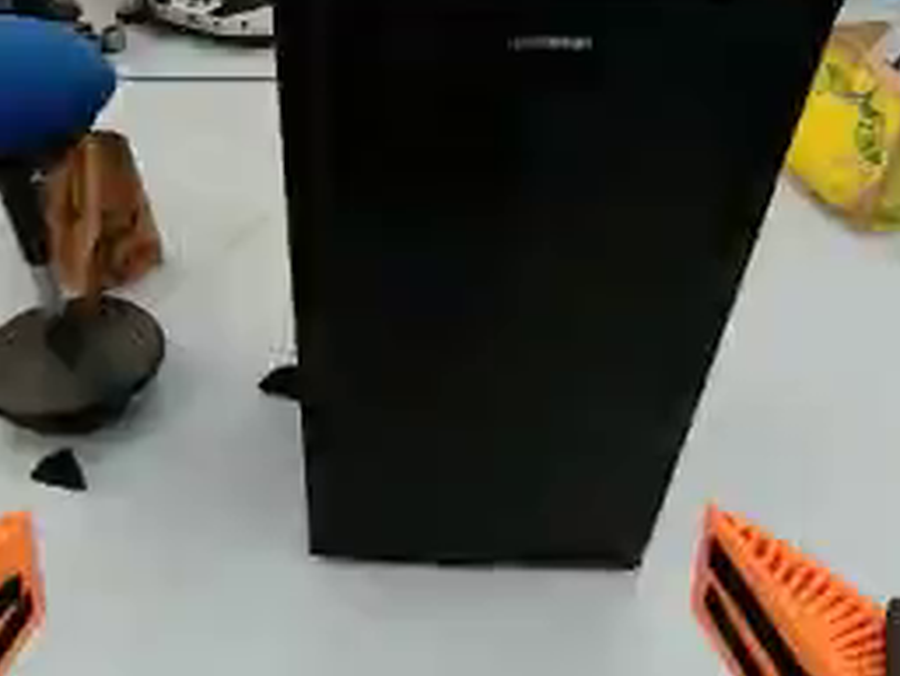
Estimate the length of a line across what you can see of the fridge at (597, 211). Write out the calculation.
Actual span: about 43.8 cm
Endpoints: (289, 204), (765, 215)
Span in pixels = sqrt((765 - 289)^2 + (215 - 204)^2) = 476 px
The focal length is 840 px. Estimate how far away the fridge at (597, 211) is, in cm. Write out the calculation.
Depth = focal length * actual span / span in pixels = 840 * 43.8 / 476 = 77.3 cm
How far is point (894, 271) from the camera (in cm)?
164.4
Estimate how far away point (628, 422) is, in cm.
94.6
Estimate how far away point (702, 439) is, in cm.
130.7
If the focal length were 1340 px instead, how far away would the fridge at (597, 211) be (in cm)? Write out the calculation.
Depth = focal length * actual span / span in pixels = 1340 * 43.8 / 476 = 123.3 cm
